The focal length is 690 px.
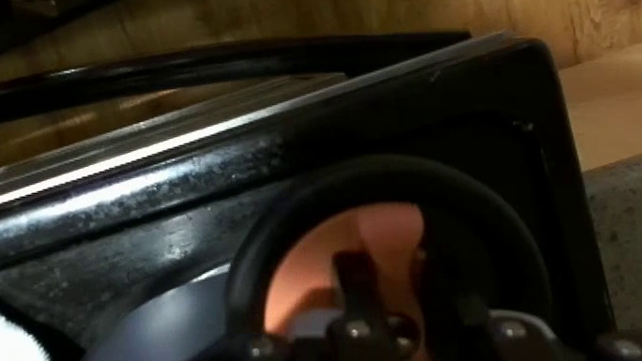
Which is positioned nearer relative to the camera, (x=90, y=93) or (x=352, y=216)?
(x=352, y=216)

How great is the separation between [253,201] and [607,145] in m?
0.258

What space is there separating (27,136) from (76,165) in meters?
0.921

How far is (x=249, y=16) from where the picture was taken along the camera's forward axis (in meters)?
1.216

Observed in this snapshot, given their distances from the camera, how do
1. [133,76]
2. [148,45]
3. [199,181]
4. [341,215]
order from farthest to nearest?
[148,45], [133,76], [199,181], [341,215]

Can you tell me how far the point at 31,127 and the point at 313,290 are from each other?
45.69 inches

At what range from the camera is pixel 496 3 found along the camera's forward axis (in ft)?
4.187

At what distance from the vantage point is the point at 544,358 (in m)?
0.117

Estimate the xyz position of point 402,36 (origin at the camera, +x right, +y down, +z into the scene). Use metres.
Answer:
(0.044, -0.079, 0.391)

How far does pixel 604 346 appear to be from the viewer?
12.2 cm

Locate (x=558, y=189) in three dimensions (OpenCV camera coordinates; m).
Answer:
(0.111, 0.005, 0.334)

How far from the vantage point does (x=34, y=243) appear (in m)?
0.314

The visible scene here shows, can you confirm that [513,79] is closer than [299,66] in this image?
Yes

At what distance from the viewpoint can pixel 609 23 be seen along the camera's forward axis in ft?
4.291

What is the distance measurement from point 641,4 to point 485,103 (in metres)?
1.139

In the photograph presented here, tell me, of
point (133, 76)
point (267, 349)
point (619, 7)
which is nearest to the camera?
point (267, 349)

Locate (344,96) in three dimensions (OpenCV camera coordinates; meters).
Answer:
(0.010, -0.039, 0.327)

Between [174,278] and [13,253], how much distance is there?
0.250 ft

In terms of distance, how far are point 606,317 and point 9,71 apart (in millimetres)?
1109

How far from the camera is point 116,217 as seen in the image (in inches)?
12.43

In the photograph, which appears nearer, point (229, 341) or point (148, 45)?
point (229, 341)

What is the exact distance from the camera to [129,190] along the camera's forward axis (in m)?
0.314

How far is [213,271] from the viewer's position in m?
0.330
